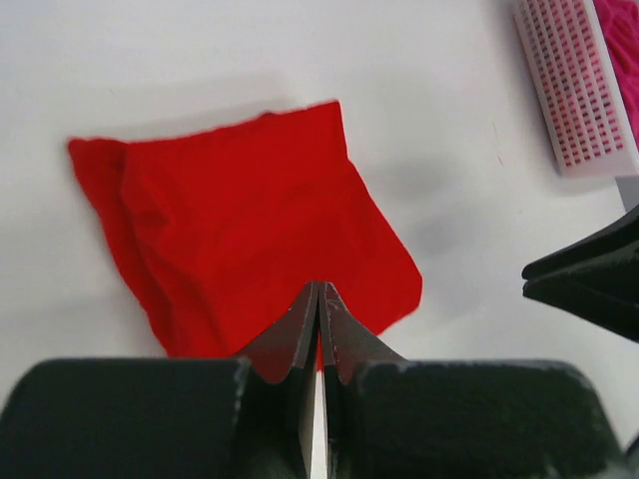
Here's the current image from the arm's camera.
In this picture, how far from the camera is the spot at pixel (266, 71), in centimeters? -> 33.0 centimeters.
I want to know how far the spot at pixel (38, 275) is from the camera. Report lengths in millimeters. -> 234 millimeters.
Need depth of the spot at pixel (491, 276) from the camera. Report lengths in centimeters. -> 42.0 centimeters.
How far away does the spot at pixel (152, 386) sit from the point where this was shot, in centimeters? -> 2.9 centimeters.
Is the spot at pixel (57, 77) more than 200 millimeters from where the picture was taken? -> Yep.
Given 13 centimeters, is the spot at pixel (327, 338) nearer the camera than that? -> Yep.
